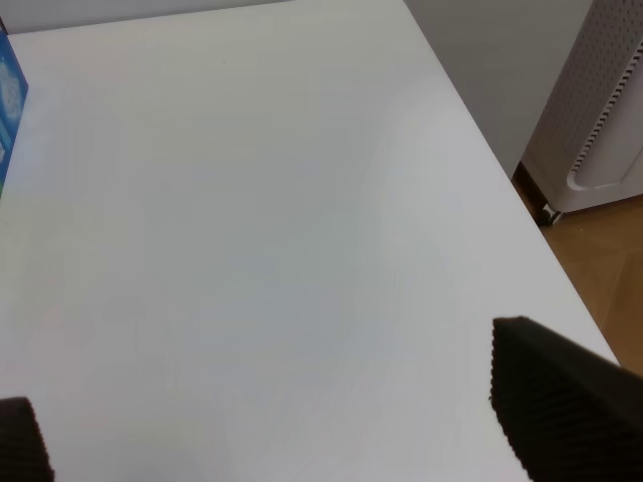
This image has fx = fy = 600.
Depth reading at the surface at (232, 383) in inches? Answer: 12.5 inches
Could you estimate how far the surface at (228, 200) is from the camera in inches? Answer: 15.9 inches
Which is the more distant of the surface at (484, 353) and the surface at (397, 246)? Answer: the surface at (397, 246)
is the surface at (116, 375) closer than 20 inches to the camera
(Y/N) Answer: Y
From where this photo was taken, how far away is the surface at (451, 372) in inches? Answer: 12.6 inches
